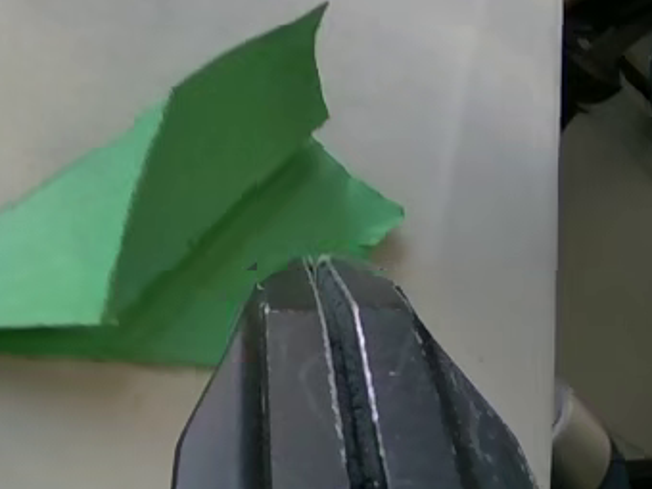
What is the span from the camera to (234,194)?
7.77 inches

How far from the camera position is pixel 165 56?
208mm

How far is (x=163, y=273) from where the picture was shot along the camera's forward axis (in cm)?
17.7

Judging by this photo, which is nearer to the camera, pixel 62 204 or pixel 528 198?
pixel 62 204

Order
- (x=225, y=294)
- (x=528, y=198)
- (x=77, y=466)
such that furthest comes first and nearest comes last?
1. (x=528, y=198)
2. (x=225, y=294)
3. (x=77, y=466)

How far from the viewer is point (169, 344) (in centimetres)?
16.7

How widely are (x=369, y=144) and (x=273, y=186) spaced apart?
2.01 inches

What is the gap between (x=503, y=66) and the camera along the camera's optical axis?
1.091 feet

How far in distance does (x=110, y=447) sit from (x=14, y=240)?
0.156ft

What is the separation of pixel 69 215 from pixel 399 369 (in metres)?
0.114

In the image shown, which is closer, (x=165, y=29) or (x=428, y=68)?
(x=165, y=29)

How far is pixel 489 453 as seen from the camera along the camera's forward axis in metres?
0.066

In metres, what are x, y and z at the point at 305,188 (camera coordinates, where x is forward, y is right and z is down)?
(0.219, -0.006, -0.016)

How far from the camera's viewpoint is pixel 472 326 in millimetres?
229

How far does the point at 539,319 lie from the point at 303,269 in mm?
177

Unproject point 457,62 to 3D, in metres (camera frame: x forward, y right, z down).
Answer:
(0.311, 0.053, -0.074)

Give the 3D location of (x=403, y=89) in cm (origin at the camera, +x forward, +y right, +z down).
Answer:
(27.9, 2.8, -5.7)

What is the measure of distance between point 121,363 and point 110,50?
0.285 feet

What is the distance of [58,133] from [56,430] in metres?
0.069

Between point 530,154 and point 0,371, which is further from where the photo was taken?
point 530,154

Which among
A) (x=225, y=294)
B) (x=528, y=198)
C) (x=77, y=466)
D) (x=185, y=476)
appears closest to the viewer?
(x=185, y=476)

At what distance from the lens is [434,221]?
248 mm

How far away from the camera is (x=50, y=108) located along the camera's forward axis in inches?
6.88
